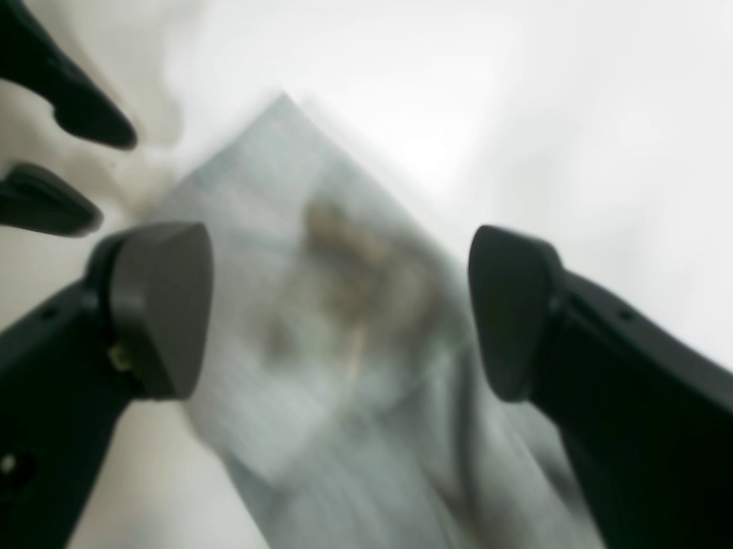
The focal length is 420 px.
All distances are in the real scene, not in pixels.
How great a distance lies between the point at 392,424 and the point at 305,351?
2.52 inches

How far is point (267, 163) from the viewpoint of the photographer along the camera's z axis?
263 mm

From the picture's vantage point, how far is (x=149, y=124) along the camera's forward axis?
0.913 feet

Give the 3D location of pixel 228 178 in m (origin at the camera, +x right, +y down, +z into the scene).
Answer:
(-0.090, -0.062, 0.265)

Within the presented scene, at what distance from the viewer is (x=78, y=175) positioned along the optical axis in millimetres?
280

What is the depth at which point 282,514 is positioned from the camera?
0.233 meters

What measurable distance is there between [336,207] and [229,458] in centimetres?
16.2

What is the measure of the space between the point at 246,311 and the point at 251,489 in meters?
0.103

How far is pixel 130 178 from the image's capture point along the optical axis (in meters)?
0.274

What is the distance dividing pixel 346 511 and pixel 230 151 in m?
0.229

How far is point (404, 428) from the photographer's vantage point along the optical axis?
233 millimetres

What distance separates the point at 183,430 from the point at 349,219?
162 millimetres

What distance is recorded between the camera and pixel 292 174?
26.0 cm

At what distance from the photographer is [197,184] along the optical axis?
0.267 m

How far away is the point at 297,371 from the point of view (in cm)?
24.3

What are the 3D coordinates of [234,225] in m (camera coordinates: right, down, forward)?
(-0.084, -0.031, 0.260)

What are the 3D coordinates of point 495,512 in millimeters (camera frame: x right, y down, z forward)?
(67, 124, 223)

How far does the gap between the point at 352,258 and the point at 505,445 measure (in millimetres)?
131
